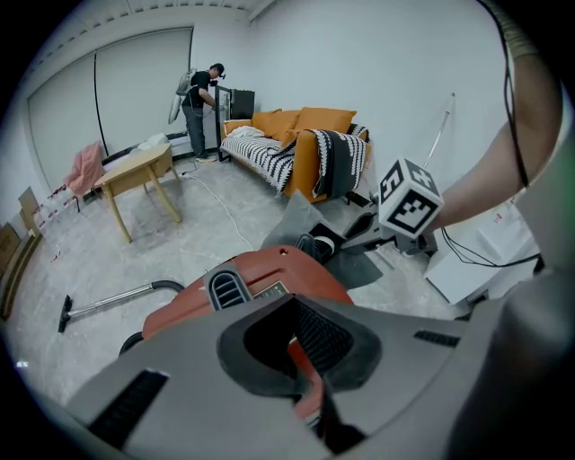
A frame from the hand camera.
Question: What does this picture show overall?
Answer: A fisheye view of a white-walled room with an orange sofa, a small wooden table, a red vacuum cleaner in front, a person standing at the back, and an arm beside a black-and-white marker cube.

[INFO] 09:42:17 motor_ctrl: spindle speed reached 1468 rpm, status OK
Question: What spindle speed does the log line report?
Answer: 1468 rpm

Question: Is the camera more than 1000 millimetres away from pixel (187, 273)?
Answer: Nope.

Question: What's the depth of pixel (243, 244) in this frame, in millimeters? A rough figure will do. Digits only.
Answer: 736

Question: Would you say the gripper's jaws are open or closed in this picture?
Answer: It is hard to tell for sure, because the jaws are not clearly visible in this view.

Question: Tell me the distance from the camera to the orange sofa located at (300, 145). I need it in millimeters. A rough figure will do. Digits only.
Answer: 574

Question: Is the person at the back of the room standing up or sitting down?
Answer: The person is standing up.

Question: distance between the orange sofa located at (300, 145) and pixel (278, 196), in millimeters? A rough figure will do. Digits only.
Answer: 322

